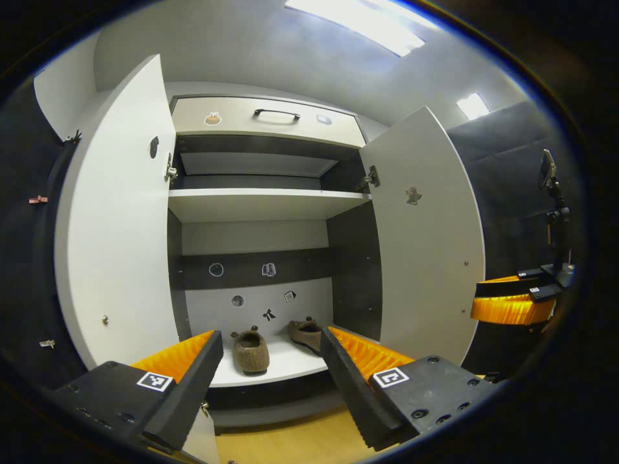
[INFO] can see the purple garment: No
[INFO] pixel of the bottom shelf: (281, 368)
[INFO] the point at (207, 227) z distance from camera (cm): 58.3
